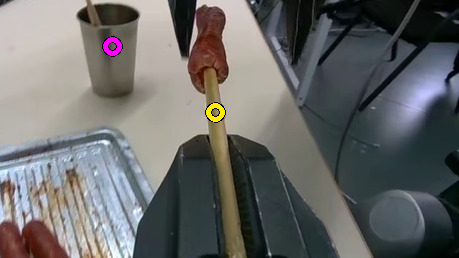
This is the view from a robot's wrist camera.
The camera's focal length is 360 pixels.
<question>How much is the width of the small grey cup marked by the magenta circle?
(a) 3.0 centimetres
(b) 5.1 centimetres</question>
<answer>(b) 5.1 centimetres</answer>
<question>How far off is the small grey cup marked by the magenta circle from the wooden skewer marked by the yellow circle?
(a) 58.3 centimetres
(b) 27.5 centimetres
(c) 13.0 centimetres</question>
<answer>(b) 27.5 centimetres</answer>
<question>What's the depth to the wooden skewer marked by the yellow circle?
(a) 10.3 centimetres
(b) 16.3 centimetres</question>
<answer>(a) 10.3 centimetres</answer>
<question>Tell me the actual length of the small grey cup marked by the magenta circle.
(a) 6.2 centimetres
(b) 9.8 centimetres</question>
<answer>(b) 9.8 centimetres</answer>
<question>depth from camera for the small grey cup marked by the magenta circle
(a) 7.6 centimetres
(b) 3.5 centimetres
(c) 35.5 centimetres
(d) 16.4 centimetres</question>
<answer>(c) 35.5 centimetres</answer>
